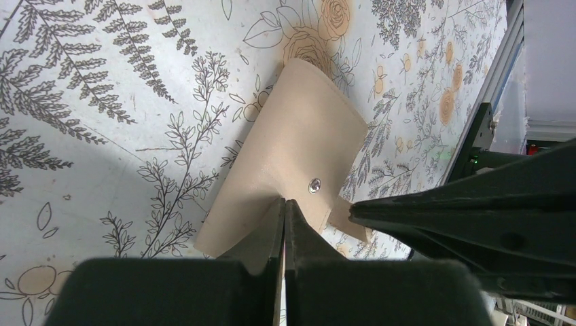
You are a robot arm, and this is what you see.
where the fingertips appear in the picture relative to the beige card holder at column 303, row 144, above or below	Below.
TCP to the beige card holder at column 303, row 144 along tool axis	25 millimeters.
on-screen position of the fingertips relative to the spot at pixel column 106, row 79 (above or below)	Below.
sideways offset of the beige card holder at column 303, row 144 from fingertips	9 millimeters to the right.
